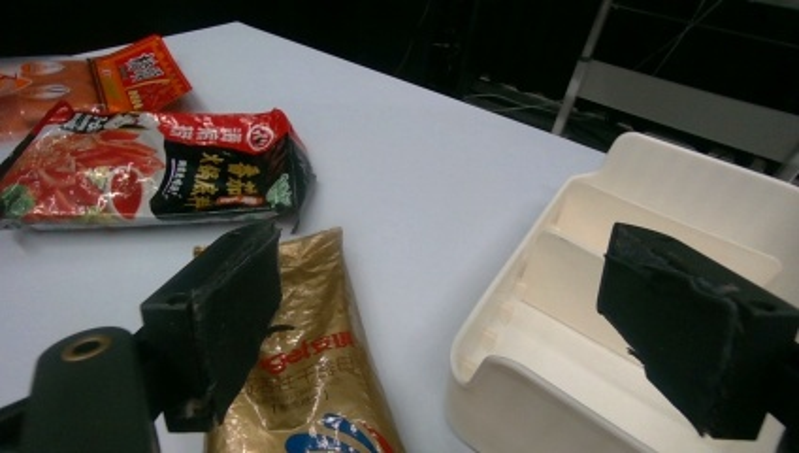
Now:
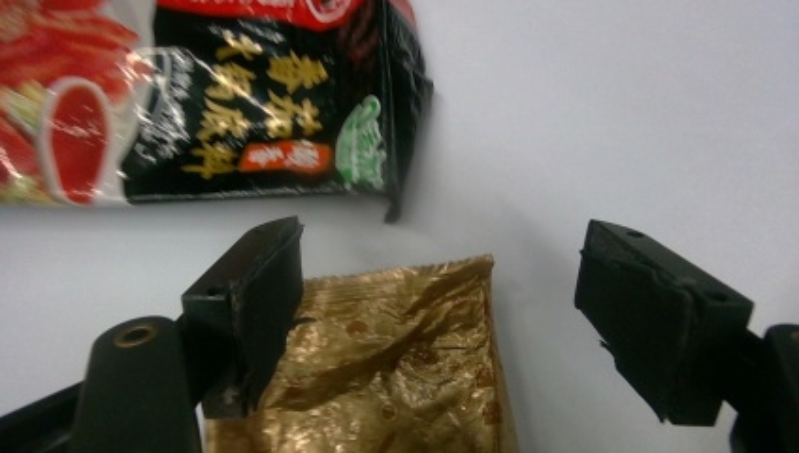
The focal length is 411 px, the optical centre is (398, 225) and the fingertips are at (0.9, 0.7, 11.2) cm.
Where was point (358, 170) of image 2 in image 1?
[278, 199]
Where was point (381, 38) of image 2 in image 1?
[288, 153]
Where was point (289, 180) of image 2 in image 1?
[242, 206]
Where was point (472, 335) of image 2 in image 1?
[331, 263]
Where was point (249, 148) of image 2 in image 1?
[220, 197]
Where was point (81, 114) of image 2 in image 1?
[128, 181]
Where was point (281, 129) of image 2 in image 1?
[235, 191]
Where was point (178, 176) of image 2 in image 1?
[182, 207]
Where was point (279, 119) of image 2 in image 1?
[234, 188]
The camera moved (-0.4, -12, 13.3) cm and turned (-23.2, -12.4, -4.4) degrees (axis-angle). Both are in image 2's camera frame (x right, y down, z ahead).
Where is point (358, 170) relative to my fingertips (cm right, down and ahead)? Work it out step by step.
In image 1: (278, 199)
Lens distortion: small
Corrected for the turn = (278, 199) rotated by (23.2, 12.4, 4.4) degrees = (372, 15)
Shift in y = 15 - 170 = -155 px
Pixels from centre = 15 - 225 = -210 px
Depth = (focal length × move down - pixels from centre × move ahead) / shift = (411 × (-12) - (-210) × 13.3) / (-155) = (-4932 - (-2793)) / (-155) = -2139 / (-155) = 13.8 cm
Right of the camera = (x - centre x) × depth / focal length = (358 - 398) × 13.8 / 411 = -1.3 cm
Down from the camera = (y - centre y) × depth / focal length = (170 - 225) × 13.8 / 411 = -1.8 cm
Offset = (right, down, depth) - fingertips = (-1.3, -1.8, 13.8) - (0.9, 0.7, 11.2) = (-2.2, -2.5, 2.6) cm
Between the fingers? no
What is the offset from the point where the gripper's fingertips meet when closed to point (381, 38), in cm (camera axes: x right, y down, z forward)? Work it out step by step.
In image 1: (288, 153)
Lens distortion: small
Corrected for the turn = (288, 153) rotated by (23.2, 12.4, 4.4) degrees = (383, -44)
Shift in y = -44 - 38 = -82 px
Pixels from centre = -44 - 225 = -269 px
Depth = (focal length × move down - pixels from centre × move ahead) / shift = (411 × (-12) - (-269) × 13.3) / (-82) = (-4932 - (-3577.7)) / (-82) = -1354.3 / (-82) = 16.5 cm
Right of the camera = (x - centre x) × depth / focal length = (381 - 398) × 16.5 / 411 = -0.7 cm
Down from the camera = (y - centre y) × depth / focal length = (38 - 225) × 16.5 / 411 = -7.5 cm
Offset = (right, down, depth) - fingertips = (-0.7, -7.5, 16.5) - (0.9, 0.7, 11.2) = (-1.6, -8.2, 5.3) cm
Between the fingers? no
